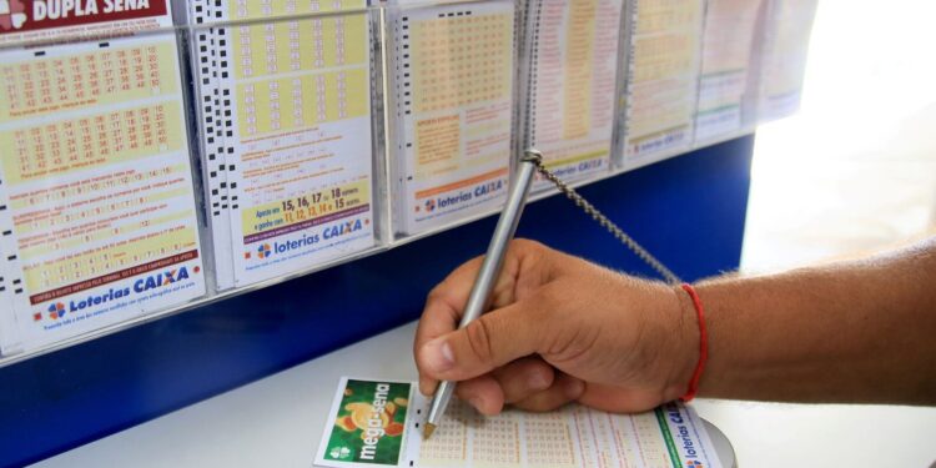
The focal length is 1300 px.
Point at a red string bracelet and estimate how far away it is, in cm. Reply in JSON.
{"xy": [702, 345], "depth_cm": 58.8}
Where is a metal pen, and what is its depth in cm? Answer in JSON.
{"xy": [488, 272], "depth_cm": 59.2}
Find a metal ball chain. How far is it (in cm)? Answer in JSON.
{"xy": [602, 219], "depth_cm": 62.0}
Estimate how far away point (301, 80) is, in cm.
56.8
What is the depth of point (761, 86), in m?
0.817
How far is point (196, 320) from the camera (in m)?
0.597
